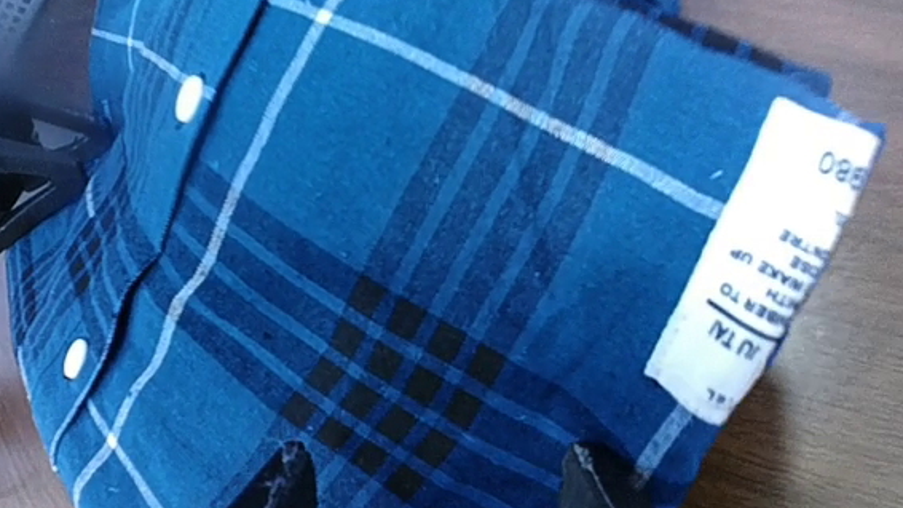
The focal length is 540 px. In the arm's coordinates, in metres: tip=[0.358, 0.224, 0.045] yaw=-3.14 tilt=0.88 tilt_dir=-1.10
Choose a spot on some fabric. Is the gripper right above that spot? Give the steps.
Fabric: pixel (409, 251)
Going straight down, the gripper lands at: (457, 466)
Gap right in the picture ≈ -0.004 m
Gap up in the picture ≈ 0.043 m
Picture right, in the arm's axes = (cos(yaw), sin(yaw)) = (cos(-3.14), sin(-3.14)) = (-1.000, -0.002)
Picture up, in the arm's axes = (-sin(yaw), cos(yaw)) = (0.002, -1.000)
Move = gap right × picture right + gap up × picture up = -0.004 × (-1.000, -0.002) + 0.043 × (0.002, -1.000) = (0.004, -0.043) m
Goal = tip + move = (0.358, 0.224) + (0.004, -0.043) = (0.362, 0.181) m
Length of the move = √(0.004² + (-0.043)²) = 0.043 m
Lined up (within 0.02 m)? 0.043 ≥ 0.02, so no
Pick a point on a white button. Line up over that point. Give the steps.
White button: pixel (192, 90)
Going straight down, the gripper lands at: (457, 466)
Gap right in the picture ≈ -0.059 m
Gap up in the picture ≈ 0.088 m
Picture right, in the arm's axes = (cos(yaw), sin(yaw)) = (cos(-3.14), sin(-3.14)) = (-1.000, -0.002)
Picture up, in the arm's axes = (-sin(yaw), cos(yaw)) = (0.002, -1.000)
Move = gap right × picture right + gap up × picture up = -0.059 × (-1.000, -0.002) + 0.088 × (0.002, -1.000) = (0.059, -0.088) m
Goal = tip + move = (0.358, 0.224) + (0.059, -0.088) = (0.417, 0.136) m
Length of the move = √(0.059² + (-0.088)²) = 0.106 m
Lined up already (within 0.02 m)? 0.106 ≥ 0.02, so no
